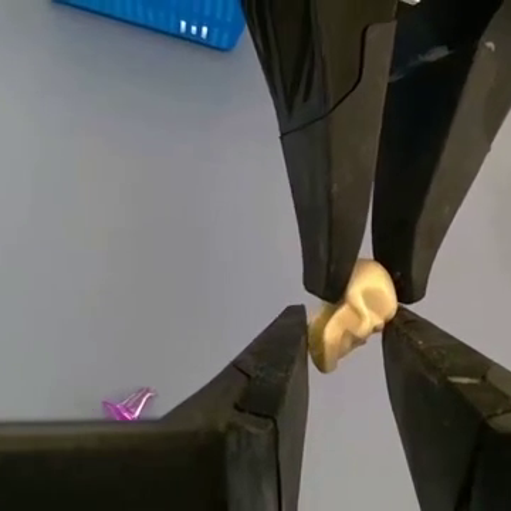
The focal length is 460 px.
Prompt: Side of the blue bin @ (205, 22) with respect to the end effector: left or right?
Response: left

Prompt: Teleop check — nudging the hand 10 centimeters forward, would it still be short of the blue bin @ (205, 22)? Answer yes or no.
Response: yes

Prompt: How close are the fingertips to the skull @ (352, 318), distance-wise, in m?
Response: 0.017 meters

